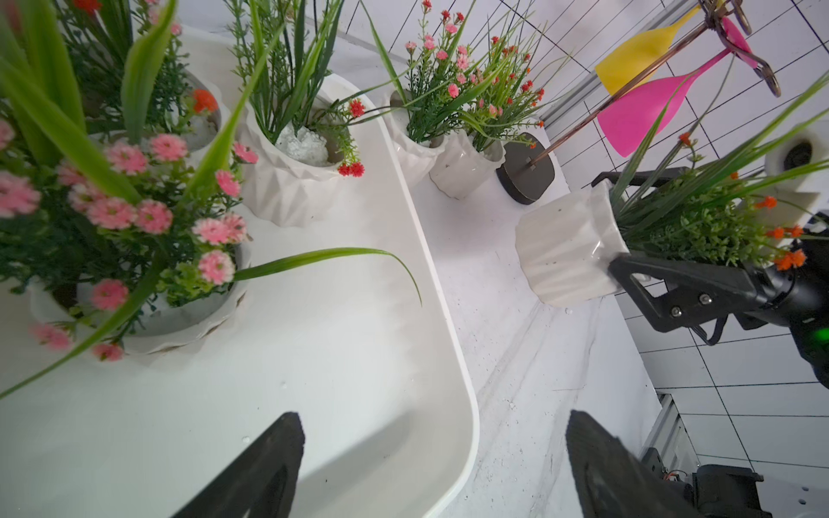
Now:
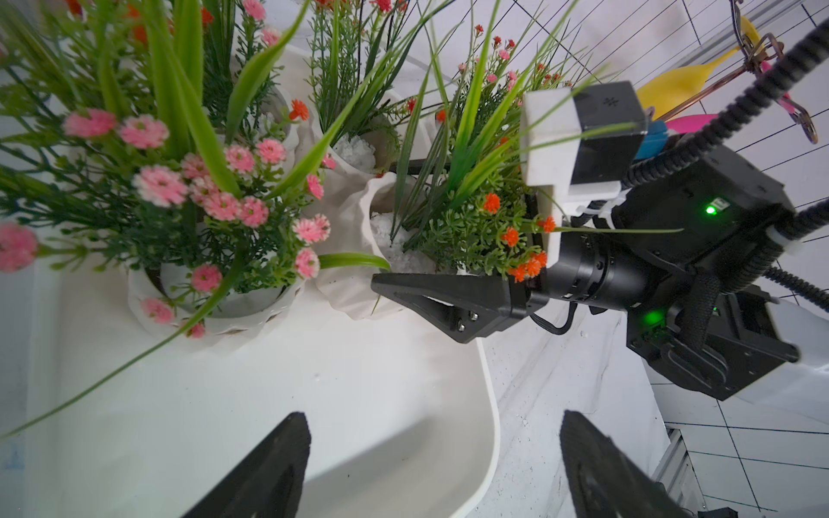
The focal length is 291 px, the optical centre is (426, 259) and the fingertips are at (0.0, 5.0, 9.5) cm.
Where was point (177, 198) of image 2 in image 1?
[25, 207]
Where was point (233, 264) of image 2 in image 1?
[146, 276]
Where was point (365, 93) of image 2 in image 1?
[297, 78]
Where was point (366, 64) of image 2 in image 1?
[295, 47]
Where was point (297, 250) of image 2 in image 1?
[202, 254]
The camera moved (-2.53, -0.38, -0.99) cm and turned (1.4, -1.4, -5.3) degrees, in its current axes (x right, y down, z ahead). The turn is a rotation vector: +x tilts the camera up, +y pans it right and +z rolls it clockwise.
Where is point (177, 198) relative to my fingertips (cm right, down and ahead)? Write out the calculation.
In image 1: (25, 207)
Lens distortion: small
Without the rotation = (25, 207) rotated by (-1.4, 1.4, 5.3) degrees = (53, 181)
Disparity in x = 53 - 177 = -124 px
Pixels from centre = 53 - 426 = -373 px
Depth = (focal length * move right - pixels from centre * move ahead) / disparity = (291 * (-2.53) - (-373) * (-0.99)) / (-124) = (-736.23 - 369.27) / (-124) = -1105.5 / (-124) = 8.9 cm
Right of the camera ≈ -7.6 cm
Down from the camera ≈ -1.7 cm
From the fingertips = (right, down, depth) - fingertips = (-7.6, -1.7, 8.9) - (0.0, 5.0, 9.5) = (-7.6, -6.7, -0.6) cm
Between the fingers? no
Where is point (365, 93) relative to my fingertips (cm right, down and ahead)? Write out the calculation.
In image 1: (297, 78)
Lens distortion: small
Without the rotation = (297, 78) rotated by (-1.4, 1.4, 5.3) degrees = (324, 79)
Disparity in x = 324 - 365 = -41 px
Pixels from centre = 324 - 426 = -102 px
Depth = (focal length * move right - pixels from centre * move ahead) / disparity = (291 * (-2.53) - (-102) * (-0.99)) / (-41) = (-736.23 - 100.98) / (-41) = -837.21 / (-41) = 20.4 cm
Right of the camera ≈ -4.4 cm
Down from the camera ≈ -10.9 cm
From the fingertips = (right, down, depth) - fingertips = (-4.4, -10.9, 20.4) - (0.0, 5.0, 9.5) = (-4.4, -15.9, 10.9) cm
Between the fingers? no
